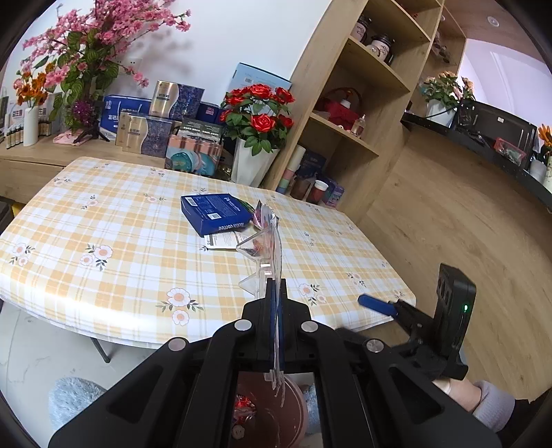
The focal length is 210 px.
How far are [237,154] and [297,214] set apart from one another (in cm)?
32.2

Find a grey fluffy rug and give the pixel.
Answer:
[72,403]

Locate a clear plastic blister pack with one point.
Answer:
(266, 248)

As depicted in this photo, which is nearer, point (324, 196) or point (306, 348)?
point (306, 348)

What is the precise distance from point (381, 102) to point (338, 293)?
968 mm

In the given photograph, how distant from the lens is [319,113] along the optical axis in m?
0.73

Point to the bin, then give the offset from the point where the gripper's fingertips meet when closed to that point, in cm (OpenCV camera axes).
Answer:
[294,409], offset (4.5, 38.2, 22.5)

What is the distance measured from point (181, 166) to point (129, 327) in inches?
23.67

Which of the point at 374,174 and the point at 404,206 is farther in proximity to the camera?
the point at 374,174

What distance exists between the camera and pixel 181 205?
48.6 cm

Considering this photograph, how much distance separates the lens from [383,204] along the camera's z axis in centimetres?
95.3

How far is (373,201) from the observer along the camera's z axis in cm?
101.4

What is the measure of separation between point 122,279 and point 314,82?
33.34 inches

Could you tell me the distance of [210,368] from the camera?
0.181 feet

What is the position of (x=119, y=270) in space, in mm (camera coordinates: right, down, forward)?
(-265, 70, 287)

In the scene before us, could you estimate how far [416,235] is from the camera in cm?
76.5

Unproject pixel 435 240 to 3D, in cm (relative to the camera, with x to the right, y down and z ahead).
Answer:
(64.9, 4.5, 67.4)

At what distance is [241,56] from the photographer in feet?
2.49

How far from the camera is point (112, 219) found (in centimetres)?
36.8

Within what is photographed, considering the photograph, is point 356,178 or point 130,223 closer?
point 130,223
